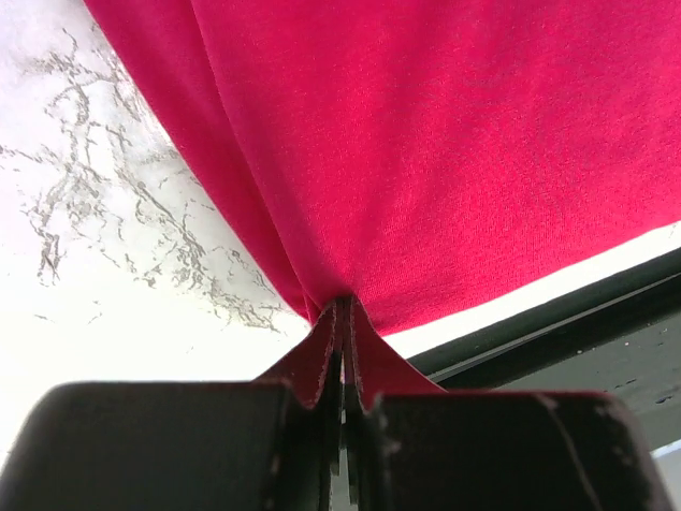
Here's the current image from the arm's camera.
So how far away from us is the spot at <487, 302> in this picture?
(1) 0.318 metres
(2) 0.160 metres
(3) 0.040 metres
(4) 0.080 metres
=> 2
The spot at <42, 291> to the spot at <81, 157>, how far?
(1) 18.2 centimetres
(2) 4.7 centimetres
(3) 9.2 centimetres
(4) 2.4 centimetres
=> 2
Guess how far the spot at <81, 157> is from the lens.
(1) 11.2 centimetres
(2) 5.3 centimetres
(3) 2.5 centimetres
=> 1
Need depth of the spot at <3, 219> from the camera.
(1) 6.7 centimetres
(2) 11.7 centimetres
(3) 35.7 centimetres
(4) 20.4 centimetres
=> 2
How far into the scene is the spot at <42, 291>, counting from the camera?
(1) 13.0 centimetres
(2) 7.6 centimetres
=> 1
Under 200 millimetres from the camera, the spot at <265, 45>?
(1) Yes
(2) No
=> 1
